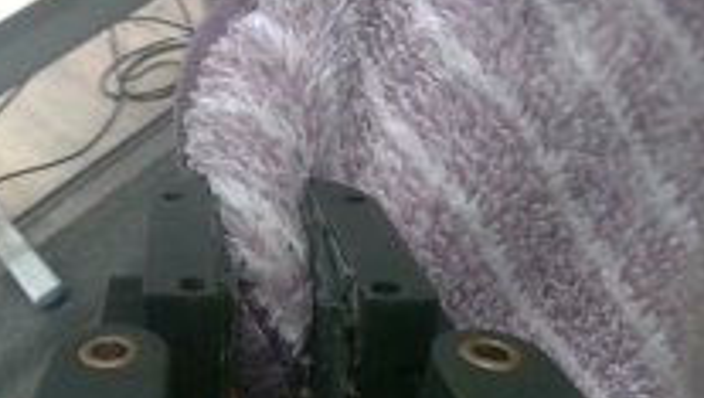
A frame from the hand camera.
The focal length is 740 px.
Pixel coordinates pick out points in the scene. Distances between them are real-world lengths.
Measured point to point, the point at column 25, row 93 and the point at column 141, row 83 are 0.369 m apart.
The direct distance between the point at column 375, row 103 and the towel @ column 583, row 130 works out to 0.038 m.
The towel @ column 583, row 130 lies at roughly 0.135 m from the camera.
The point at column 164, row 79 has a depth from the camera of 1.967 m.
The point at column 661, row 280 lies at a distance from the point at column 488, row 192 of about 0.036 m.
When the point at column 471, row 56 and the point at column 25, row 93 are compared by distance to the camera, the closer is the point at column 471, row 56.
The actual distance between the point at column 164, row 79 and the point at column 471, row 56 is close to 1.934 m.
